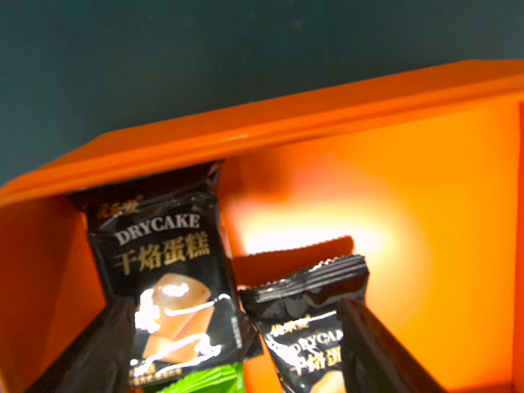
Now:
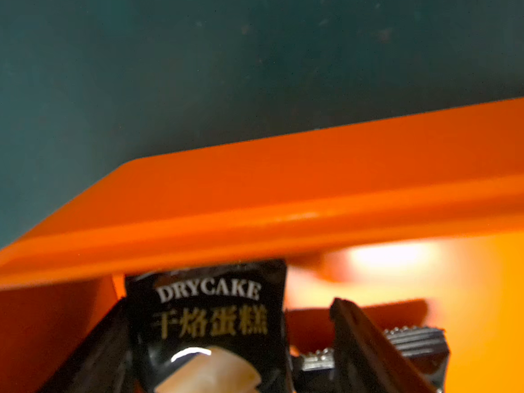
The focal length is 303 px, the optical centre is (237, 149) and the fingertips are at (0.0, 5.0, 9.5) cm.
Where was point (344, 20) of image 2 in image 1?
[266, 14]
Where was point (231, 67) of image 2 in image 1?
[179, 54]
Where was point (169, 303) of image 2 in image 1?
[127, 245]
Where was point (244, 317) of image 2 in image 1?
[190, 244]
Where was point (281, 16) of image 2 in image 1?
[217, 11]
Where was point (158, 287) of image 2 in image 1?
[116, 233]
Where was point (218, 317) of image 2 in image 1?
[169, 248]
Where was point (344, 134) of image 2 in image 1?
[271, 104]
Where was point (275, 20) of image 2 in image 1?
[212, 14]
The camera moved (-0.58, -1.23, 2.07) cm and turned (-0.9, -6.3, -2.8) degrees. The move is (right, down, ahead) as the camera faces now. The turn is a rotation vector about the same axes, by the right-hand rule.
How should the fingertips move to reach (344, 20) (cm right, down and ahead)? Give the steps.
Match in image 1: (266, 14)
Lens distortion: small
With the camera's turn undone = (266, 14) rotated by (0.9, 6.3, 2.8) degrees = (307, 8)
Parallax in x = 307 - 344 = -37 px
Pixels from centre = 307 - 237 = 70 px
Depth = (focal length * move right - pixels from centre * move ahead) / parallax = (303 * (-0.58) - 70 * 2.07) / (-37) = (-175.74 - 144.9) / (-37) = -320.64 / (-37) = 8.7 cm
Right of the camera ~ 3.1 cm
Down from the camera ~ -3.4 cm
Offset = (right, down, depth) - fingertips = (3.1, -3.4, 8.7) - (0.0, 5.0, 9.5) = (3.1, -8.4, -0.8) cm
Would closing now pinch that exact spot? no
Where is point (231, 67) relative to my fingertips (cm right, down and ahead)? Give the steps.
Match in image 1: (179, 54)
Lens distortion: small, but non-square pixels can throw off triangulation
Depth ~ 9.4 cm
Right of the camera = (x - centre x) * depth / focal length = (231 - 237) * 9.4 / 303 = -0.2 cm
Down from the camera = (y - centre y) * depth / focal length = (67 - 149) * 9.4 / 303 = -2.5 cm
Offset = (right, down, depth) - fingertips = (-0.2, -2.5, 9.4) - (0.0, 5.0, 9.5) = (-0.2, -7.5, -0.1) cm
Would closing now pinch that exact spot? no
